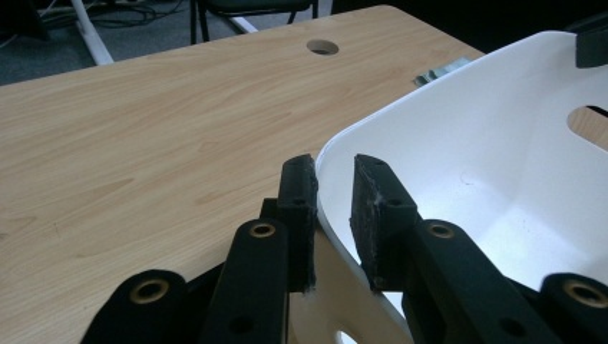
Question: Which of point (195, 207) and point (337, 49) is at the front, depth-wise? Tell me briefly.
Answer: Point (195, 207) is closest.

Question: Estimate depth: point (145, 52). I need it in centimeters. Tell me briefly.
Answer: 150.0cm.

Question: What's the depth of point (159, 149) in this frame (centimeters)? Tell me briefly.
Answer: About 29.7cm from the camera.

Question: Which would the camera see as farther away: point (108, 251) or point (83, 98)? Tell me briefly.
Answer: I'd go with point (83, 98).

